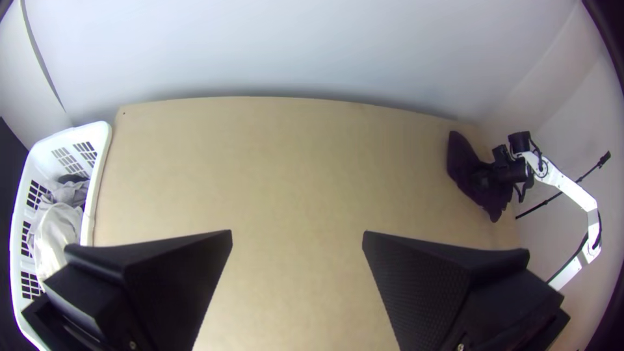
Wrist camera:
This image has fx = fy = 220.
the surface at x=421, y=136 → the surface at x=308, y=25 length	42 centimetres.
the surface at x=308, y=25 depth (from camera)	42 centimetres.
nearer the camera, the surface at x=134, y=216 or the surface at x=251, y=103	The surface at x=134, y=216.
